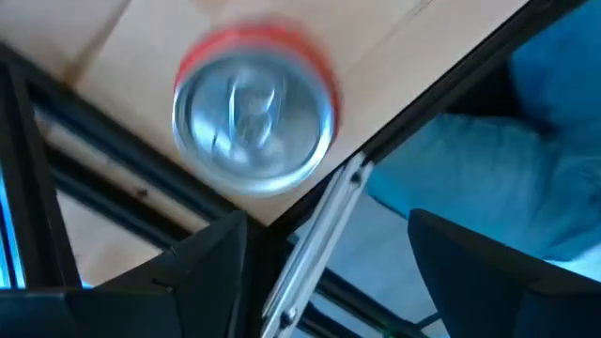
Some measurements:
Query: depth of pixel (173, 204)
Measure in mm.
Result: 256 mm.
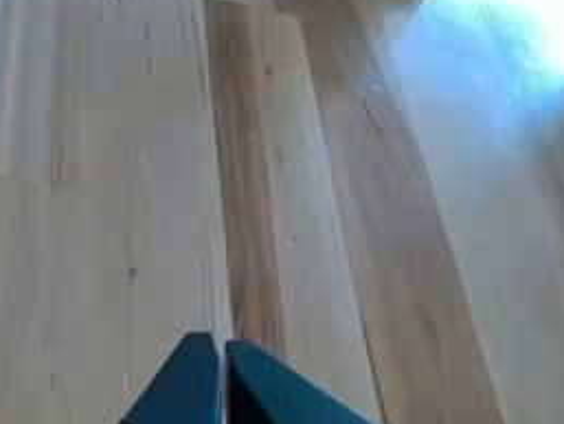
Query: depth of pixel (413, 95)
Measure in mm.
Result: 317 mm.
